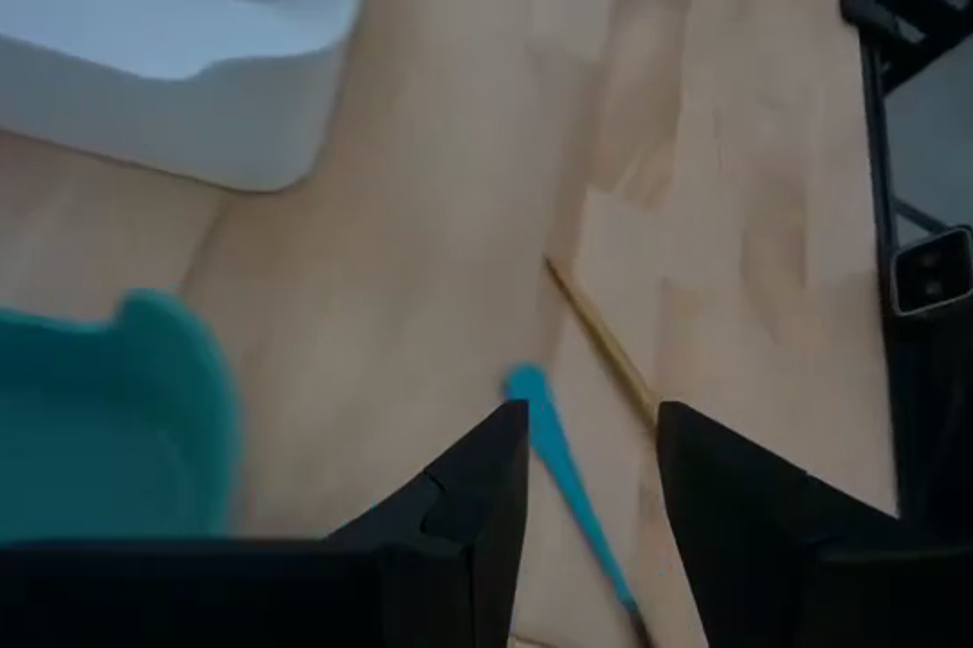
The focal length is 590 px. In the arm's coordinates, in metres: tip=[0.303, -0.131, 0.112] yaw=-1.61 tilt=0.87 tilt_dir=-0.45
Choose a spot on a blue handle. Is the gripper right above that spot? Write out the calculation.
Blue handle: at (527, 386)
Spot straight below the gripper: (438, 506)
Gap right in the picture ~ 0.031 m
Gap up in the picture ~ 0.048 m
Picture right, in the arm's axes = (cos(yaw), sin(yaw)) = (cos(-1.61), sin(-1.61)) = (-0.039, -0.999)
Picture up, in the arm's axes = (-sin(yaw), cos(yaw)) = (0.999, -0.039)
Move = gap right * picture right + gap up * picture up = 0.031 * (-0.039, -0.999) + 0.048 * (0.999, -0.039) = (0.047, -0.033) m
Goal = tip + move = (0.303, -0.131) + (0.047, -0.033) = (0.350, -0.164) m
Distance to move = sqrt(0.047**2 + (-0.033)**2) = 0.057 m
Lined up (within 0.02 m)? 0.057 >= 0.02, so no
